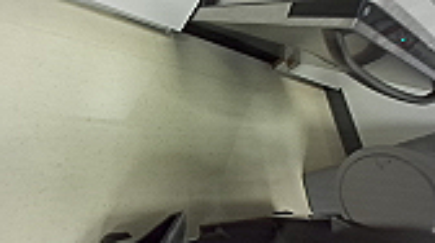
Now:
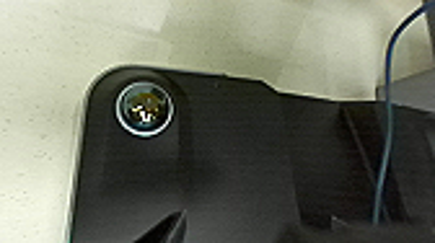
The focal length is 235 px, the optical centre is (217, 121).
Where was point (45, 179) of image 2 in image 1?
[64, 229]
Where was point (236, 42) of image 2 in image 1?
[193, 117]
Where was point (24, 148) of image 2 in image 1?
[49, 208]
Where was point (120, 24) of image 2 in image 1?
[113, 113]
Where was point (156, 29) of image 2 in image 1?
[138, 114]
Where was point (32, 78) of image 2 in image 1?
[54, 157]
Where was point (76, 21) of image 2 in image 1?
[83, 114]
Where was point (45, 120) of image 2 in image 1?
[63, 186]
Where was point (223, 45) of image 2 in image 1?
[185, 120]
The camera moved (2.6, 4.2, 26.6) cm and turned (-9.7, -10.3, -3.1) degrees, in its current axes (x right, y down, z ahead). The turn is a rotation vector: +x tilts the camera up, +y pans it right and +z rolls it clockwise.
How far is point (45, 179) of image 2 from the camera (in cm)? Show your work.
Match in image 1: (64, 229)
Lens distortion: small
With the camera's turn undone = (64, 229) rotated by (9.7, 10.3, 3.1) degrees = (121, 171)
Shift in x = 121 - 45 = 76 px
Pixels from centre = 121 - 217 = -96 px
Depth = (focal length * move right - pixels from centre * move ahead) / shift = (235 * 2.6 - (-96) * 26.6) / 76 = (611 - (-2553.6)) / 76 = 3164.6 / 76 = 41.6 cm
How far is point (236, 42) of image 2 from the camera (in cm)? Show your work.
Match in image 1: (193, 117)
Lens distortion: small
With the camera's turn undone = (193, 117) rotated by (9.7, 10.3, 3.1) degrees = (237, 76)
Shift in y = 76 - 42 = 34 px
Pixels from centre = 76 - 121 = -45 px
Depth = (focal length * move down - pixels from centre * move ahead) / shift = (235 * 4.2 - (-45) * 26.6) / 34 = (987 - (-1197)) / 34 = 2184 / 34 = 64.2 cm
